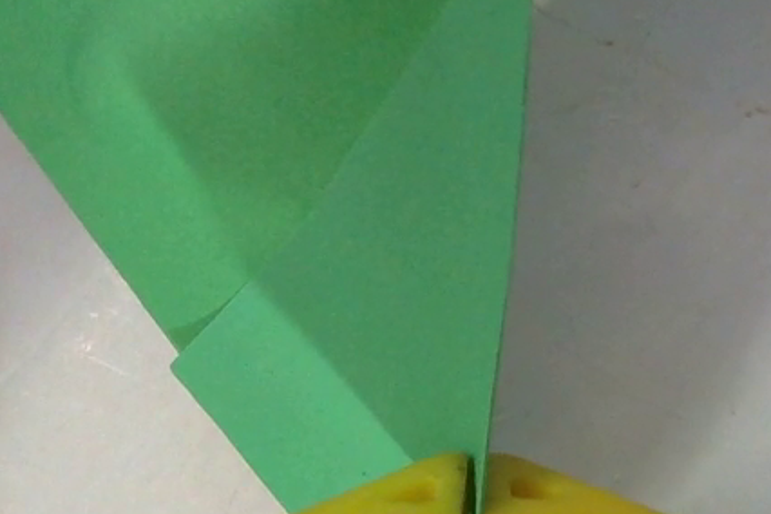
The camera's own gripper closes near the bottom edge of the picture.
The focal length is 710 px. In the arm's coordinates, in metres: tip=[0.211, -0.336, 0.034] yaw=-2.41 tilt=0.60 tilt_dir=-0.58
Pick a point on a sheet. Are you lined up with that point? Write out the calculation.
Sheet: at (335, 154)
Going straight down, the gripper lands at: (492, 462)
Offset right in the image: about -0.025 m
Offset up in the image: about 0.050 m
Image right, in the arm's axes = (cos(yaw), sin(yaw)) = (cos(-2.41), sin(-2.41)) = (-0.744, -0.668)
Image up, in the arm's axes = (-sin(yaw), cos(yaw)) = (0.668, -0.744)
Move = offset right * image right + offset up * image up = -0.025 * (-0.744, -0.668) + 0.050 * (0.668, -0.744) = (0.052, -0.021) m
Goal = tip + move = (0.211, -0.336) + (0.052, -0.021) = (0.263, -0.357) m
Length of the move = sqrt(0.052^2 + (-0.021)^2) = 0.056 m
Lined up (within 0.02 m)? 0.056 >= 0.02, so no
